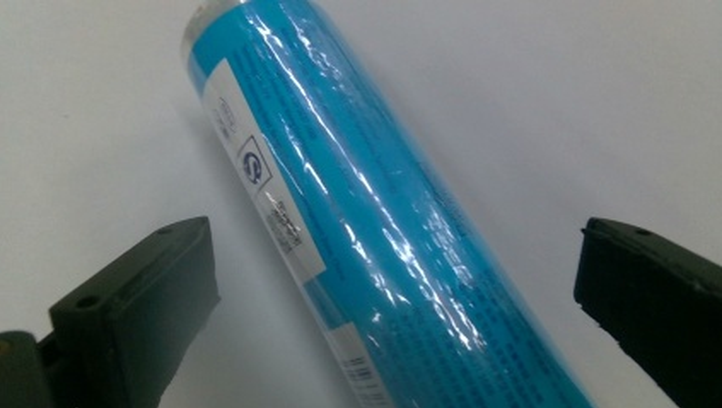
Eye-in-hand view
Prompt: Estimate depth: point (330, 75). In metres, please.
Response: 0.115 metres.

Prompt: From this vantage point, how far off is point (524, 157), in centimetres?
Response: 17.9 centimetres.

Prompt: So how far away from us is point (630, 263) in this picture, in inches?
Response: 3.0 inches.

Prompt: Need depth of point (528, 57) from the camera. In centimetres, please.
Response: 19.8 centimetres.

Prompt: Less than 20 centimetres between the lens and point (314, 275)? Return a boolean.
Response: True

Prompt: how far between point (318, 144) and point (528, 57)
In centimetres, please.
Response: 15.0 centimetres.

